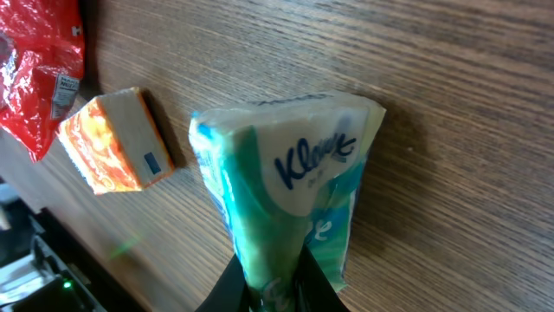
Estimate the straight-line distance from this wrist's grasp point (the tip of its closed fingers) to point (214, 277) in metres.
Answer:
0.118

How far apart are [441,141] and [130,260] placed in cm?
30.0

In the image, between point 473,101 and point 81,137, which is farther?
point 81,137

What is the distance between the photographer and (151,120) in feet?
0.508

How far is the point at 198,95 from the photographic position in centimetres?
13.3

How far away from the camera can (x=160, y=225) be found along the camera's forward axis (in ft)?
0.689

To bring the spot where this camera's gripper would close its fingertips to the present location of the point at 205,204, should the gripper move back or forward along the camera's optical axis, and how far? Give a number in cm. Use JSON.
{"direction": "forward", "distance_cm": 7.0}

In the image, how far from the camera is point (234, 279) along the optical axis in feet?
0.225

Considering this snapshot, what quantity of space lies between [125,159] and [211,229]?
0.064m

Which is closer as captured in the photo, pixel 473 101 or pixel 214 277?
pixel 473 101

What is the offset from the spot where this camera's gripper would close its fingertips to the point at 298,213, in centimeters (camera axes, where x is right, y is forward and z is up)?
(0.6, -2.3, 2.0)

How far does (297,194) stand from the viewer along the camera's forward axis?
0.071 meters

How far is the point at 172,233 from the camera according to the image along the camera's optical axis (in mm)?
204

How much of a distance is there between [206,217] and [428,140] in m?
0.129

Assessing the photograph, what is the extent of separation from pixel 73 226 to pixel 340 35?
0.418 m

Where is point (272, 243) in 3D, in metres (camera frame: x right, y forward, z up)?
(-0.001, 0.070, -0.022)

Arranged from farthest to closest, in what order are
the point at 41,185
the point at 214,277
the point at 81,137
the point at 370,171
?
the point at 41,185
the point at 214,277
the point at 81,137
the point at 370,171

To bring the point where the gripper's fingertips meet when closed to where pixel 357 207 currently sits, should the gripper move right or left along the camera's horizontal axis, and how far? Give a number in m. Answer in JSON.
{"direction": "right", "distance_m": 0.032}

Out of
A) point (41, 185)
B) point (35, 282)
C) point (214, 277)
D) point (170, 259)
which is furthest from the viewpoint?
point (35, 282)

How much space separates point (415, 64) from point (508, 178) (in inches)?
1.57

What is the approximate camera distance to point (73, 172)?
0.282m

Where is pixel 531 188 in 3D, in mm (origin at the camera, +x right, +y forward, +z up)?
(68, 73, -9)

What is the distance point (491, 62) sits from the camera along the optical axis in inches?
2.70

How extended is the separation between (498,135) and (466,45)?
0.082 feet

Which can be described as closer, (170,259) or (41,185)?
(170,259)

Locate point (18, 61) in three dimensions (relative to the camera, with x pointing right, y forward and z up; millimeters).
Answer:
(-149, 162, 55)

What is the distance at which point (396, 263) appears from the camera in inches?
4.17
